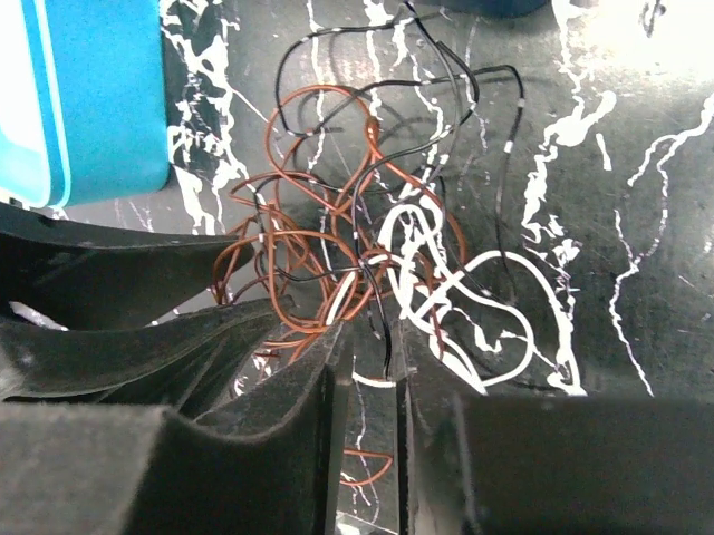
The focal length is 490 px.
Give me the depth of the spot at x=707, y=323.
14.0 centimetres

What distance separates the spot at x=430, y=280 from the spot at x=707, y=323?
9.6 centimetres

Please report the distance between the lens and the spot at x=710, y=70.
12.3 centimetres

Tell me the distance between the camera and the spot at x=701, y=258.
13.6 centimetres

